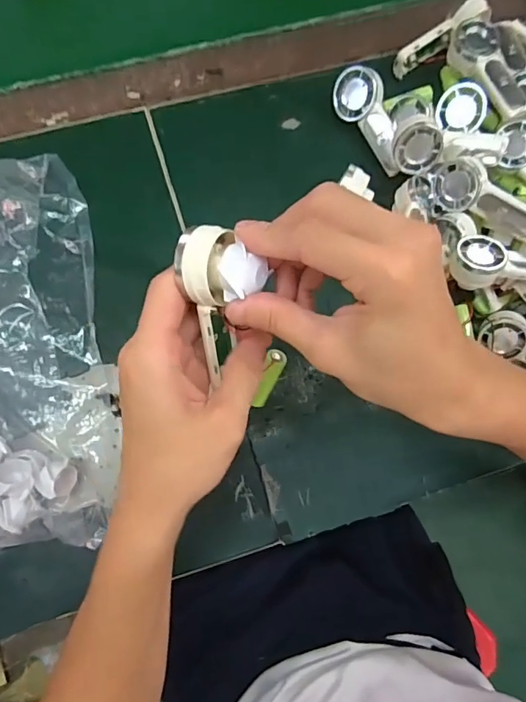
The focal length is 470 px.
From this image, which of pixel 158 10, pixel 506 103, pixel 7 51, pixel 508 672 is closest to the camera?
pixel 506 103

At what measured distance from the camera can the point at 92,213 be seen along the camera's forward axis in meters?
0.424

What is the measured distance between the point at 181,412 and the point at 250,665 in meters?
0.332

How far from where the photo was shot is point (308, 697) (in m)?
0.361

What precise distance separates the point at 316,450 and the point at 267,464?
44 mm

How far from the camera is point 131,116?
451 mm

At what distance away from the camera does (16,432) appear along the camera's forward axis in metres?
0.376

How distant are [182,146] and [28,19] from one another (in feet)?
1.224

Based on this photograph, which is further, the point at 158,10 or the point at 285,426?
the point at 158,10

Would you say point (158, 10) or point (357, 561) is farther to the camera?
point (158, 10)

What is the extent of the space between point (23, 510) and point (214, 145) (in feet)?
1.139

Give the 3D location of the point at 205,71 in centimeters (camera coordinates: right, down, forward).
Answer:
(-5.1, -24.3, 46.8)

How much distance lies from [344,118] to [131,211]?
204 millimetres

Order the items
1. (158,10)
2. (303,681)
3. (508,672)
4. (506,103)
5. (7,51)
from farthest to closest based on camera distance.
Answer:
(508,672) > (158,10) > (7,51) > (506,103) > (303,681)

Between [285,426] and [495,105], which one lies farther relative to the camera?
[495,105]

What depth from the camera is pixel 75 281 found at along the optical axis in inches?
15.88

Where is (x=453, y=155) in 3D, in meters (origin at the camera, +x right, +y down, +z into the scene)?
(0.161, -0.159, 0.423)

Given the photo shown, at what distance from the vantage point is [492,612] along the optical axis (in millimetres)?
862

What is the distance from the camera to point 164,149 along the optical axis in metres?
0.448

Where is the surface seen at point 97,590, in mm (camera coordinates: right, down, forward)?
(-93, 136, 250)

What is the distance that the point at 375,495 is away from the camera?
1.247 ft

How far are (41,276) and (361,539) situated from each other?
0.380 meters

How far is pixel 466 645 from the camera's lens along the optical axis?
0.456m
